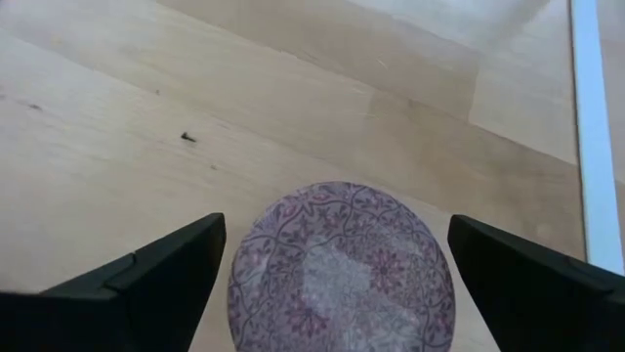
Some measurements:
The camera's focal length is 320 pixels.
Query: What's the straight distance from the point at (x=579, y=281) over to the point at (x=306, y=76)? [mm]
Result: Around 128 mm
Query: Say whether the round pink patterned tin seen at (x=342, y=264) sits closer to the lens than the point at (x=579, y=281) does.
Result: No
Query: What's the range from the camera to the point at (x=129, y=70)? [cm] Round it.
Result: Around 15 cm
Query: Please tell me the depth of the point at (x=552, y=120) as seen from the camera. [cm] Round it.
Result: Around 16 cm
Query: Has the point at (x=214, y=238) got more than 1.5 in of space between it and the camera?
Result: Yes
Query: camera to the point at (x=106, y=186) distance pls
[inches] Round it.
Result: Around 5 in
